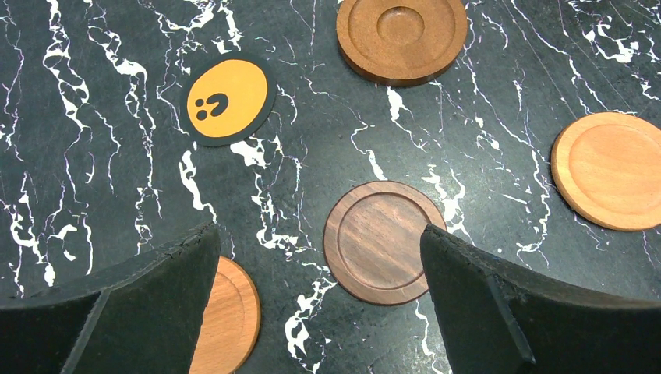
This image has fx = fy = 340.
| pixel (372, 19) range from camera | 288 mm |
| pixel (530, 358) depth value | 70 mm |
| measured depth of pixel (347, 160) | 266 mm |
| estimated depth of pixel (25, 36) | 321 mm |
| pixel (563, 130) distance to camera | 254 mm |
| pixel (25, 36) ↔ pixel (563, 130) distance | 486 mm |
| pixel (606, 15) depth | 282 mm |
